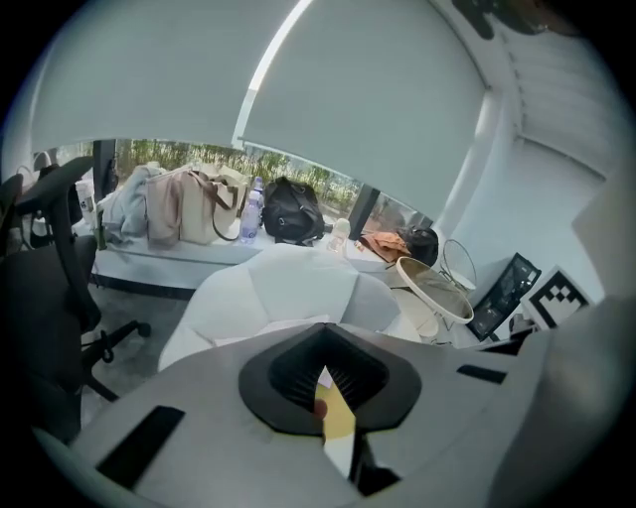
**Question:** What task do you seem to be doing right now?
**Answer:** Unclear; no obvious task is underway

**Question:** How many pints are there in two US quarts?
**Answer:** There are four pints in two US quarts.

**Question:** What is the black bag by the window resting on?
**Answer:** The black bag is resting on the white window ledge.

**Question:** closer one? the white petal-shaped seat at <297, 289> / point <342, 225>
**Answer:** The white petal-shaped seat at <297, 289>

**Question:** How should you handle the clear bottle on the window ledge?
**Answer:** Grip it gently and keep it upright

